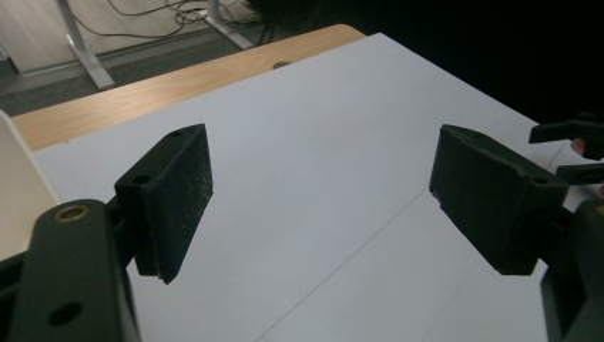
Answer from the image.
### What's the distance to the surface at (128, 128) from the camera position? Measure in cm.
37.7 cm

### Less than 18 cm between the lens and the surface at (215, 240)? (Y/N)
N

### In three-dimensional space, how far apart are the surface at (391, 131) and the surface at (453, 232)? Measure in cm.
16.9 cm

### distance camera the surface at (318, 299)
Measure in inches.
10.8 in

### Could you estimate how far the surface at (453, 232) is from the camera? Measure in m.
0.346 m

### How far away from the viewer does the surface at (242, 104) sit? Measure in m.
0.437 m

